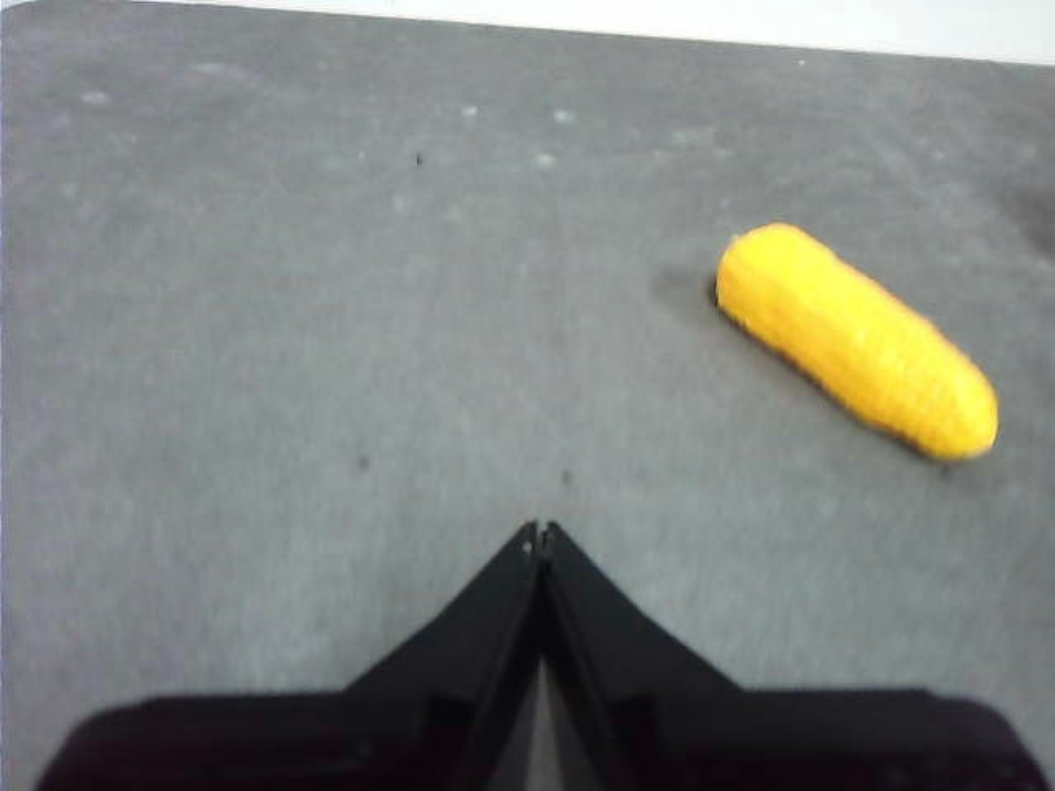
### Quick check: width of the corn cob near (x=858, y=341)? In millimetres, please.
46 mm

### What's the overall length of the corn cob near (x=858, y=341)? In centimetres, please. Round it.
14 cm

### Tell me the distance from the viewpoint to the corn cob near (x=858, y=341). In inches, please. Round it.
12 in

